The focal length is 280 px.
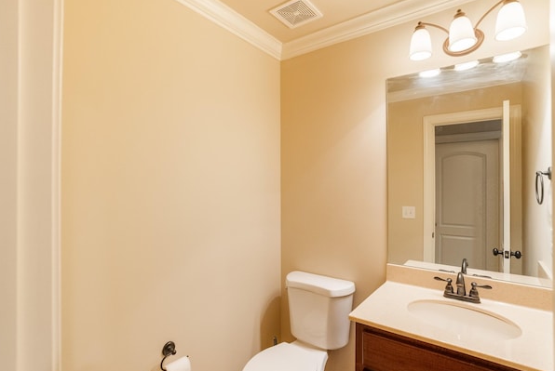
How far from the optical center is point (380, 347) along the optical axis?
120 cm

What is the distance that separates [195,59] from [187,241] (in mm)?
982

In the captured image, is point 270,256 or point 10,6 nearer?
point 10,6

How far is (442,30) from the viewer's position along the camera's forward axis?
152cm

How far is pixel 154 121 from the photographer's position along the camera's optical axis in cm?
132

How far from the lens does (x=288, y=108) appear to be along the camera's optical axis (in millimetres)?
2107

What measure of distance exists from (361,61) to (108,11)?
4.55 ft

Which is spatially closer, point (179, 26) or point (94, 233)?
point (94, 233)

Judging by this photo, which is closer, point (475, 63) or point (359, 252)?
point (475, 63)

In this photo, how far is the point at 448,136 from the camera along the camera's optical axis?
5.16ft

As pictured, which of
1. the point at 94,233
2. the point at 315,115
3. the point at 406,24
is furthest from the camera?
the point at 315,115

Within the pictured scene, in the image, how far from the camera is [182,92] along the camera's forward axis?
1446 millimetres

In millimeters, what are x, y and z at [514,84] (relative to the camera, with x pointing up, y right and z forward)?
(500, 1166, 1391)

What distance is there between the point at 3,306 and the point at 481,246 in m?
1.81

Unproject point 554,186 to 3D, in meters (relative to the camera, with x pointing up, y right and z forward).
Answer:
(0.00, 0.37, 0.38)

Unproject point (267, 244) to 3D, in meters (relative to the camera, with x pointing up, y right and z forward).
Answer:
(-0.42, -0.07, 2.03)

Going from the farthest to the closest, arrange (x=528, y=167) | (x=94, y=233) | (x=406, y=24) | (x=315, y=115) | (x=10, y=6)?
(x=315, y=115), (x=406, y=24), (x=528, y=167), (x=94, y=233), (x=10, y=6)

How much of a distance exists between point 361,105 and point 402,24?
497 mm

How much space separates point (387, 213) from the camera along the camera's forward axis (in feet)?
5.61

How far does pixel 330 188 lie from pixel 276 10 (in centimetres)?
115

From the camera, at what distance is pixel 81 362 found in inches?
42.7

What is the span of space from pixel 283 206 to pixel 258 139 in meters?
0.55

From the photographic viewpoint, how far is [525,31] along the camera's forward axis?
1303 millimetres
